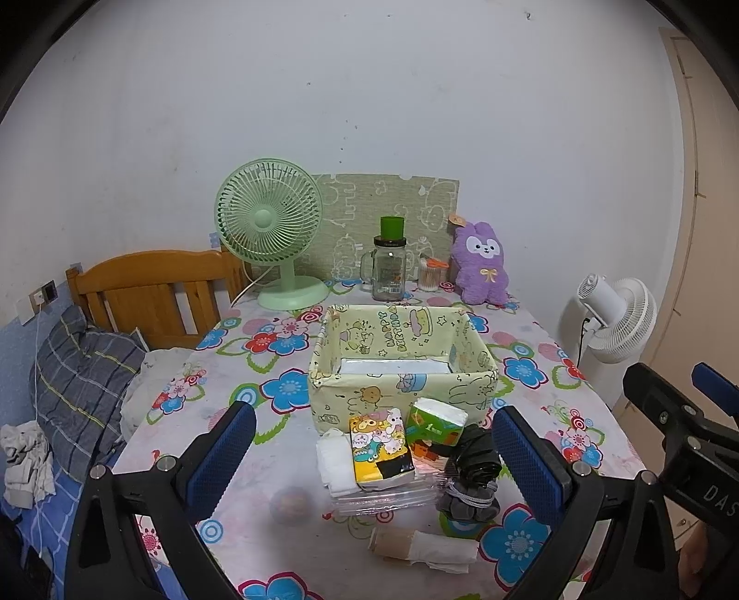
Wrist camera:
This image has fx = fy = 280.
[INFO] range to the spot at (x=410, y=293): 697 mm.
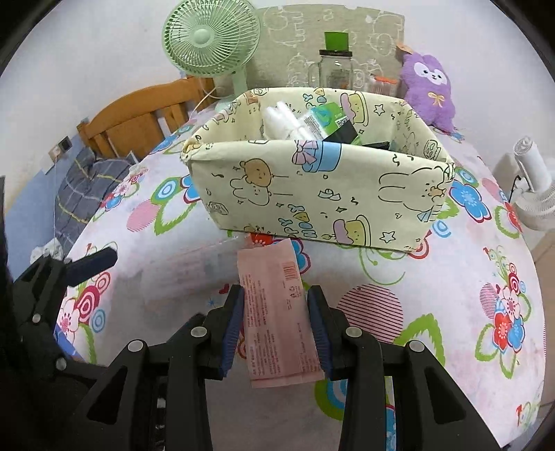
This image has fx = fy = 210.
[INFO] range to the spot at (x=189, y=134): 404 mm.
